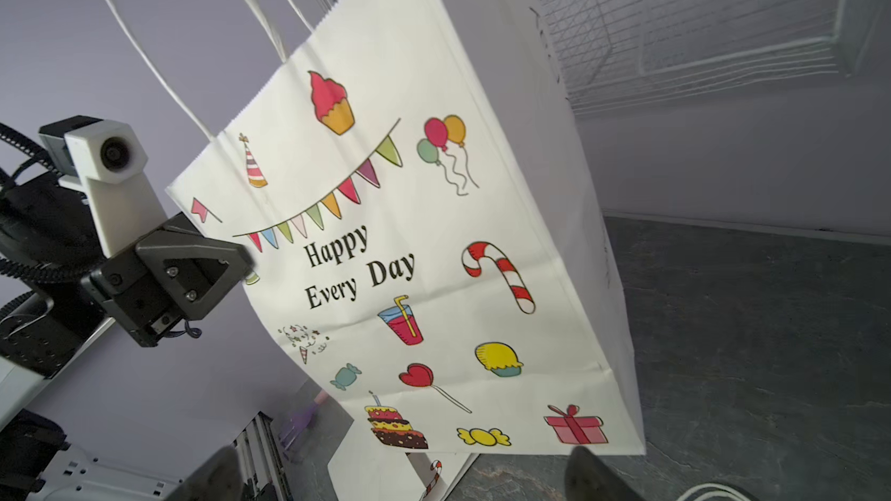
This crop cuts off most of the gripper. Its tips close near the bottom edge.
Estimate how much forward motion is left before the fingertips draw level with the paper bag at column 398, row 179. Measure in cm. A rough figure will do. Estimated 9cm.
